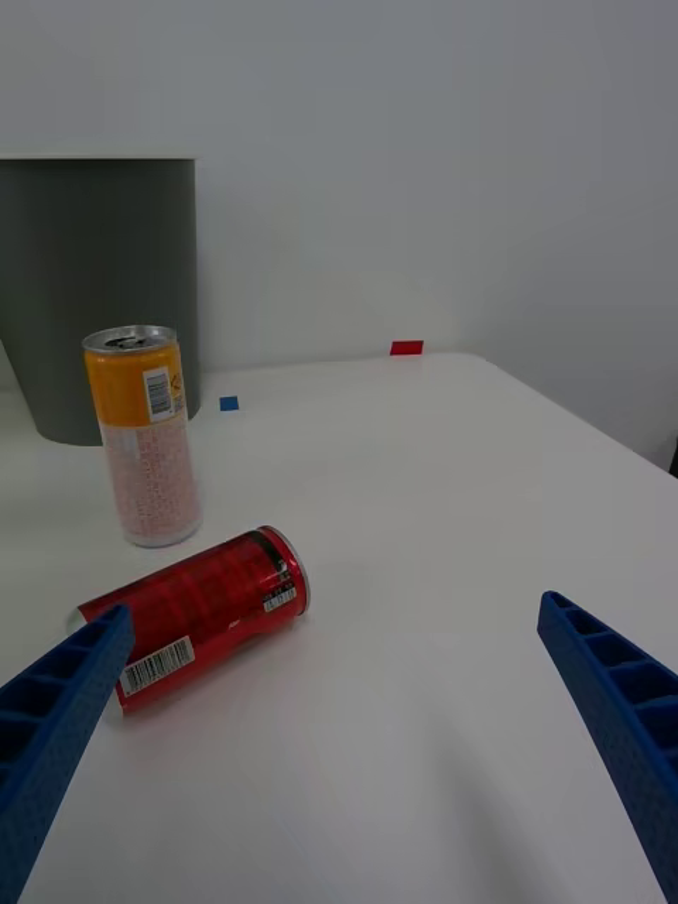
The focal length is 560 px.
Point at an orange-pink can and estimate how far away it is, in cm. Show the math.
Location: (141, 435)
Edges: (128, 327), (155, 547)
Span in pixels = √((155 - 128)² + (547 - 327)²) = 222 px
Actual span ≈ 13.9 cm
Distance from the camera = focal length × actual span / span in pixels = 560 × 13.9 / 222 = 35.1 cm
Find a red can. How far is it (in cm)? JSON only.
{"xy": [198, 620], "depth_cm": 24.6}
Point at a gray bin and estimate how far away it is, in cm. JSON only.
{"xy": [99, 304], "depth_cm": 43.1}
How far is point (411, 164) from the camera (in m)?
0.609
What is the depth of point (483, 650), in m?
0.286
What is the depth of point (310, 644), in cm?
28.9
